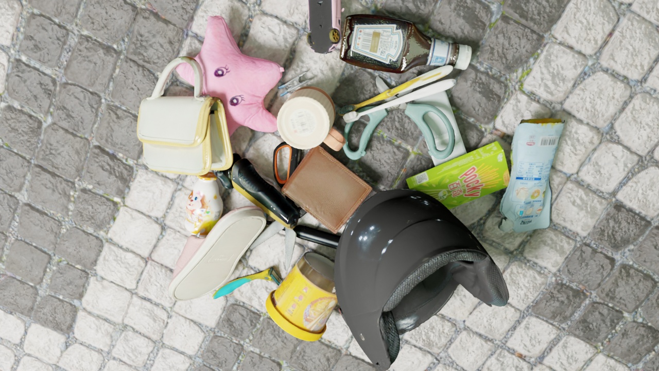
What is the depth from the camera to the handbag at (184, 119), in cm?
73.3
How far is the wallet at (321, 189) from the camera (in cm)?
77.9
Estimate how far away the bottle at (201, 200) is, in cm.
81.3
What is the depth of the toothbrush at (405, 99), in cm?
73.0
